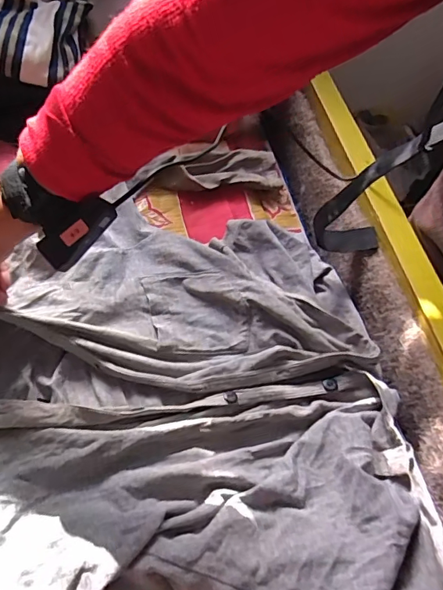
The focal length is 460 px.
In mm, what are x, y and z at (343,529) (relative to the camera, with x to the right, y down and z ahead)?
(98, 200, 450)

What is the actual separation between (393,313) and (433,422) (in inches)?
4.37

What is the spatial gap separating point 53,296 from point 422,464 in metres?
0.408

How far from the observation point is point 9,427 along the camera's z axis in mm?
429

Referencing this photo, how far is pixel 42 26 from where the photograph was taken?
59.3cm

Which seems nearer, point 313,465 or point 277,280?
point 313,465

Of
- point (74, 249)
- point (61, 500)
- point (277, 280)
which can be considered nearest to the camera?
point (74, 249)

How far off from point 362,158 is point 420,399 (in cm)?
30.6

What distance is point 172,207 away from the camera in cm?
62.7

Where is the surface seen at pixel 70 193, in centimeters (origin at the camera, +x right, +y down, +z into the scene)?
(-12.2, -8.3, 34.3)

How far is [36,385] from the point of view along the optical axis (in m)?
0.459

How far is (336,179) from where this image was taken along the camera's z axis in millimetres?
625

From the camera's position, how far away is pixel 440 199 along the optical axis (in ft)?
1.782

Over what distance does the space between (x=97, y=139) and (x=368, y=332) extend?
384mm

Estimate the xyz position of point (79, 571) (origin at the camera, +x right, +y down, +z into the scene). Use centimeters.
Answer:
(-11.7, 21.7, 37.4)

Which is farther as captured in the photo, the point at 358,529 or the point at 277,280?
the point at 277,280

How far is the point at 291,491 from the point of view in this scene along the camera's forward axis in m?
0.457

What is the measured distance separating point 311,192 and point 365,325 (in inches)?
8.11

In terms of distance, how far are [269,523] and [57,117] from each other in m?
0.387

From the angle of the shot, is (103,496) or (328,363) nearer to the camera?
(103,496)

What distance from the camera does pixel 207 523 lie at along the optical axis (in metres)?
0.428

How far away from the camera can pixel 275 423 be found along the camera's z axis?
1.633 feet

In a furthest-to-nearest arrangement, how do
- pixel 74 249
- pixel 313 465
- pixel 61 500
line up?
pixel 313 465 → pixel 61 500 → pixel 74 249
